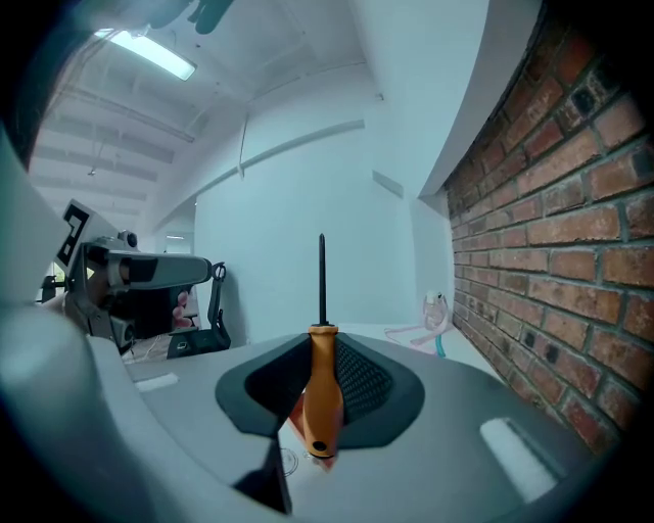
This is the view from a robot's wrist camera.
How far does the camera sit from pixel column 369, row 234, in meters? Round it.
0.95 m.

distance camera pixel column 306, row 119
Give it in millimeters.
1073 mm.

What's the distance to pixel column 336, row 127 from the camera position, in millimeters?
988 mm.

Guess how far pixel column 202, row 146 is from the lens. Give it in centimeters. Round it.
171 cm.

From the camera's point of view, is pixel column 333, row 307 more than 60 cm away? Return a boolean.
True

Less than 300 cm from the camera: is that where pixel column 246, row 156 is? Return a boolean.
True

